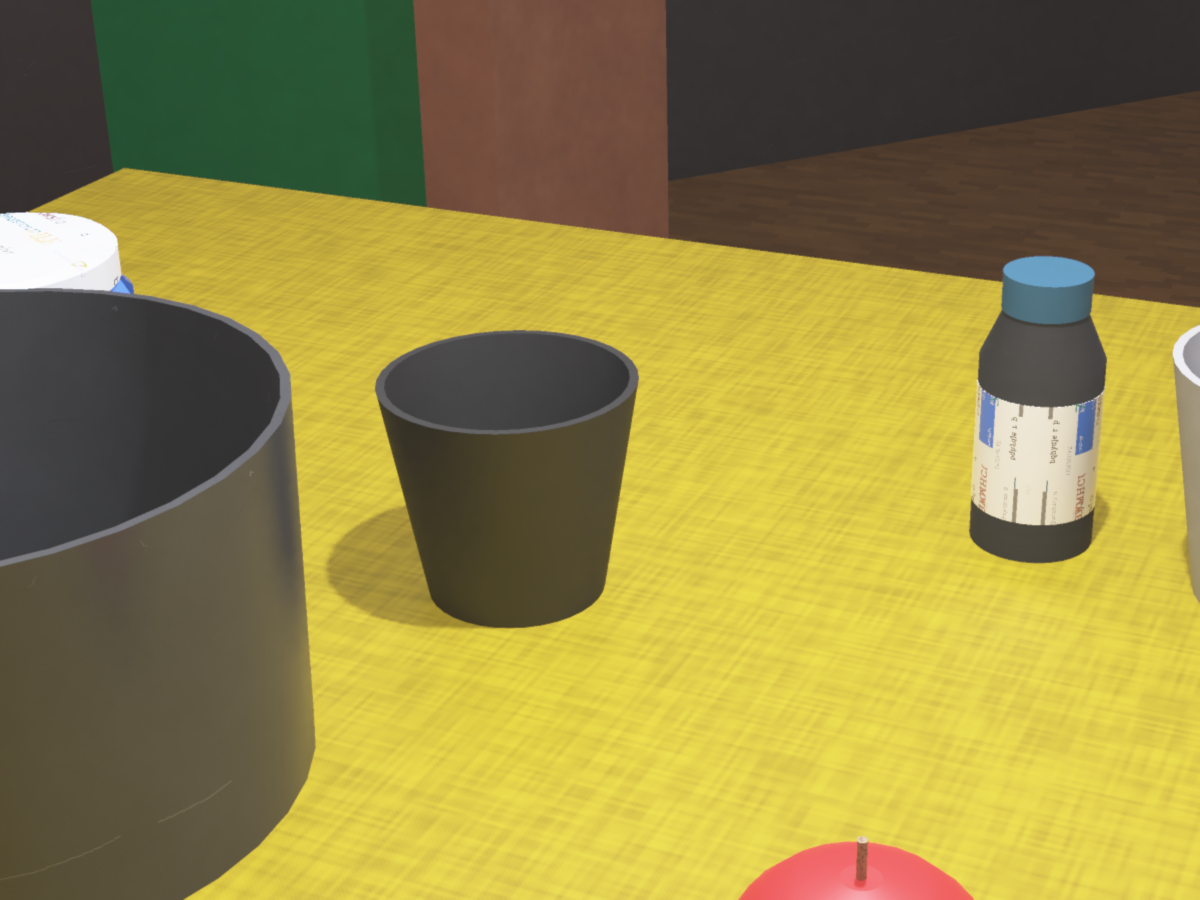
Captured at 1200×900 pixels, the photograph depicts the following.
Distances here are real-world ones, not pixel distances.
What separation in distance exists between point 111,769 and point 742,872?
0.558 ft

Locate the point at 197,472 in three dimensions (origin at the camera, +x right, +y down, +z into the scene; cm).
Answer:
(-12.9, 0.7, 65.7)

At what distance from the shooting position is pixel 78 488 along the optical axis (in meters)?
0.68

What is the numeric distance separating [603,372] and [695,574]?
77mm

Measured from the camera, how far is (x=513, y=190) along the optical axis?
7.025 ft

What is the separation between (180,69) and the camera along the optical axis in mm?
3113

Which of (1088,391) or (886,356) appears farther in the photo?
(886,356)

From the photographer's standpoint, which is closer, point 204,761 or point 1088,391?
point 204,761

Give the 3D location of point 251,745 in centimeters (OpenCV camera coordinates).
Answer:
(-9.5, 8.1, 55.9)

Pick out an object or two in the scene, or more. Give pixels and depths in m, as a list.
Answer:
- bottle (1038,416): 0.686 m

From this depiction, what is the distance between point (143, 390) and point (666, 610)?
186 millimetres

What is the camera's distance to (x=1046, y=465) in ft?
2.27

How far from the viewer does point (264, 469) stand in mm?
542

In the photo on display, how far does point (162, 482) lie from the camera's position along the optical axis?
66.7 cm

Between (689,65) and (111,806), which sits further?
(689,65)

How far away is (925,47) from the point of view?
12.519ft

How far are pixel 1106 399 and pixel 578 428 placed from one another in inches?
11.32

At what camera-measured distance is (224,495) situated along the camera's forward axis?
523 mm
